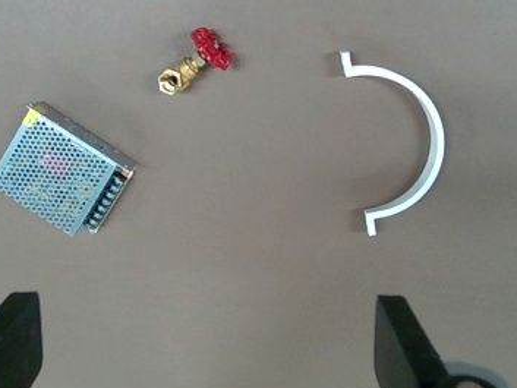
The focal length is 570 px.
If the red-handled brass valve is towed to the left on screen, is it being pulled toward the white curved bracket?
no
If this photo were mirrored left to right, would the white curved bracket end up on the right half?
no
